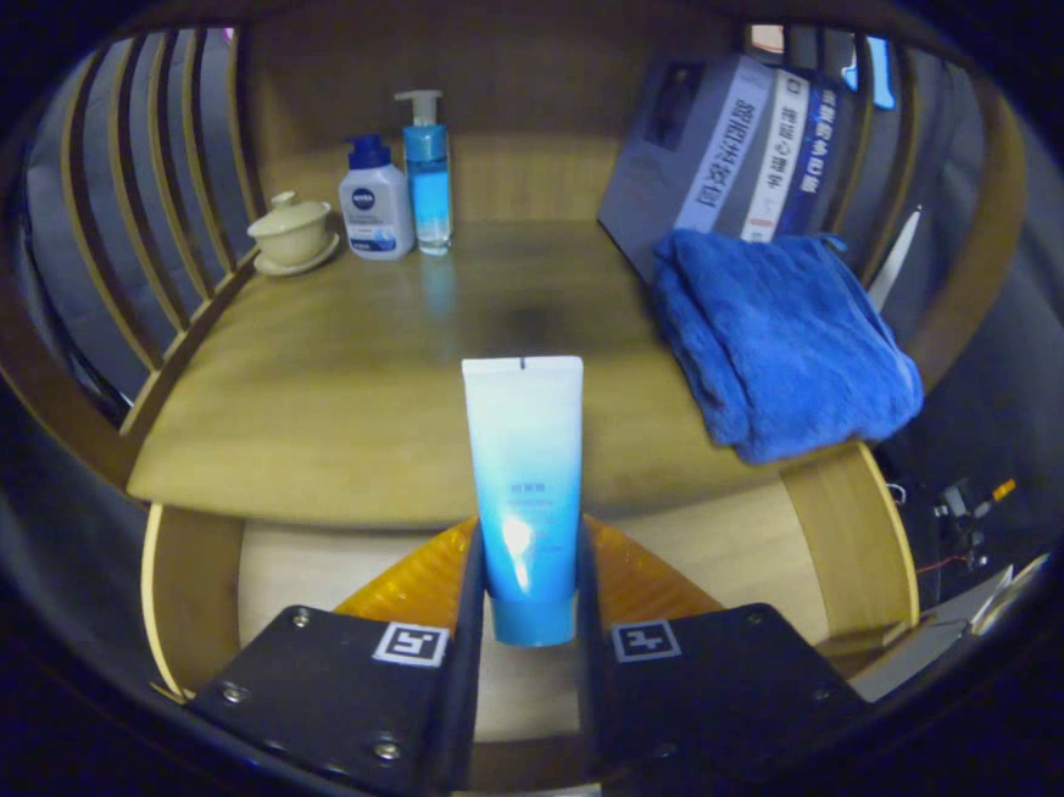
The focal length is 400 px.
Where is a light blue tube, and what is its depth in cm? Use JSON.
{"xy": [522, 390], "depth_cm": 10.7}
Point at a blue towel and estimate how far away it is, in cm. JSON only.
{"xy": [803, 378], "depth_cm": 17.6}
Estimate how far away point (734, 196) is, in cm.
26.0
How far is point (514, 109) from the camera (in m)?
0.31
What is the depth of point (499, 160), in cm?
36.0
